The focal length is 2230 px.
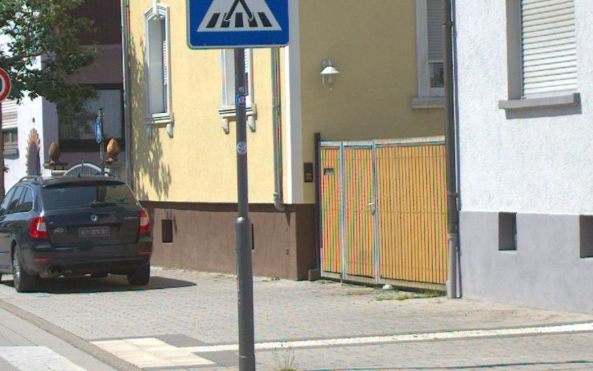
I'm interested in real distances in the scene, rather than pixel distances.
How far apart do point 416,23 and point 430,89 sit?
85 centimetres

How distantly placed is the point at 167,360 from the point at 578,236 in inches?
198

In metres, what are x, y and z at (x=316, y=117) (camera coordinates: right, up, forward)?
(0.25, 0.86, 28.44)

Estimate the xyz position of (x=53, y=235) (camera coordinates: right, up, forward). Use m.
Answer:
(-3.09, -0.63, 28.27)

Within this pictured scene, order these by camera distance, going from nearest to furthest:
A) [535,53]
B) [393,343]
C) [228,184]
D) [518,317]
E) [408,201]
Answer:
1. [393,343]
2. [518,317]
3. [535,53]
4. [408,201]
5. [228,184]

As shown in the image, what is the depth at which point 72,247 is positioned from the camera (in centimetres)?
2821

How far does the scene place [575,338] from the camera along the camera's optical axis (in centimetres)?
1863

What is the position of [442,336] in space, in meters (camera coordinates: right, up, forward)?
(1.25, -1.30, 19.27)

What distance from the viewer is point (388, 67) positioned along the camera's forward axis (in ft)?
94.0

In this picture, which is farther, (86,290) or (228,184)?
(228,184)

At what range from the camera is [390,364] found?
16.9 m

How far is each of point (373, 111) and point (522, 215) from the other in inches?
237

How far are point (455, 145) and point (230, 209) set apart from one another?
14.1 feet

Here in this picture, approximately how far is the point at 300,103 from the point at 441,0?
224 cm

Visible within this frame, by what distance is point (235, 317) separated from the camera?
73.9 ft

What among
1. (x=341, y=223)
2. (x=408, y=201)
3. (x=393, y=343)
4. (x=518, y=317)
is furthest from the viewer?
(x=341, y=223)

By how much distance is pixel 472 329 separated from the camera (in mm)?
19854

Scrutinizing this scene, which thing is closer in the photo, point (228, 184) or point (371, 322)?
point (371, 322)

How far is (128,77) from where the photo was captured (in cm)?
4328

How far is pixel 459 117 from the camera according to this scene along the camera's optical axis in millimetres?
28877

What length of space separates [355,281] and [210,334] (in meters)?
7.92

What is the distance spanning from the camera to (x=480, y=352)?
17680 mm

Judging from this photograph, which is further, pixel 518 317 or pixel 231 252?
pixel 231 252
